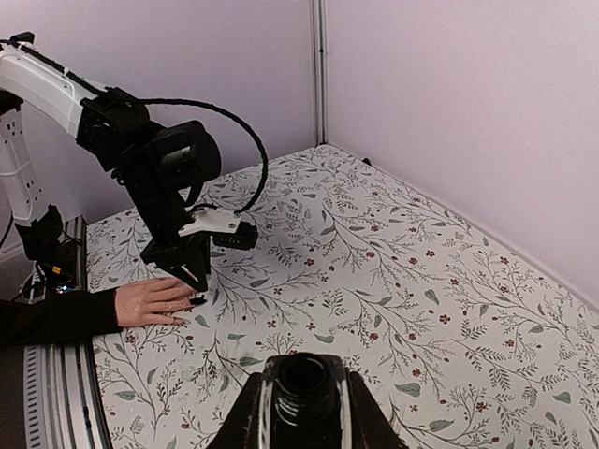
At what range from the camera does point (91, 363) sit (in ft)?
1.200

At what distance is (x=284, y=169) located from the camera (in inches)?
31.67

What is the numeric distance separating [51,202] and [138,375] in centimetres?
55.4

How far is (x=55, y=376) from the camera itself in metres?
0.338

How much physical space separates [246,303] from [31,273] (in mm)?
503

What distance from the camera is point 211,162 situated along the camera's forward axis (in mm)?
350

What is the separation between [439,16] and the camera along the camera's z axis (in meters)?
0.485

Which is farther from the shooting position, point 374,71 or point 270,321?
point 374,71

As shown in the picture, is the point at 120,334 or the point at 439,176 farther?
the point at 439,176

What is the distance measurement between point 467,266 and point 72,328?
25.58 inches

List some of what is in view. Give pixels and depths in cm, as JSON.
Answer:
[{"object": "open dark bottle", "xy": [304, 404], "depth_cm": 6.7}]

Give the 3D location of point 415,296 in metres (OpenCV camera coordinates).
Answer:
(0.173, 0.111, 0.454)

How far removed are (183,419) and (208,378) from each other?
0.064 metres

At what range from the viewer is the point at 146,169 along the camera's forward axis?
1.079 feet

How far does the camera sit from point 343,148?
91.4 cm

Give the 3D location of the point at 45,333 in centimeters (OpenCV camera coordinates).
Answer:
(-40.2, 17.4, 36.9)

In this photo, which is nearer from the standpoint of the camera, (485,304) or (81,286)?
(485,304)

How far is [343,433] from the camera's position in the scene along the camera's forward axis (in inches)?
2.39
